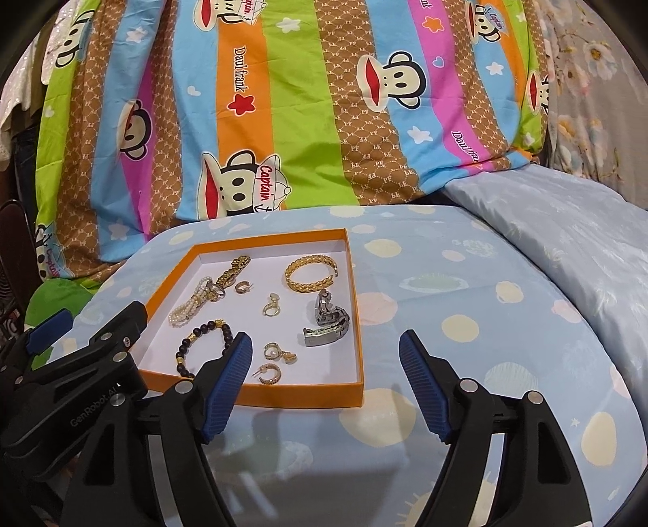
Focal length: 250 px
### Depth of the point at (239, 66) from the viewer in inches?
17.9 inches

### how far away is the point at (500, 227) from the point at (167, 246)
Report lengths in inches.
22.4 inches

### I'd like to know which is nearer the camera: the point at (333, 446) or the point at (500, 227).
the point at (333, 446)

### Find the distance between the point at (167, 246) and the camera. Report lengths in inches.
15.6 inches

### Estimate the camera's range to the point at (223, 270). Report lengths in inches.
12.0 inches

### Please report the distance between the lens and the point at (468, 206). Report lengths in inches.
15.8 inches

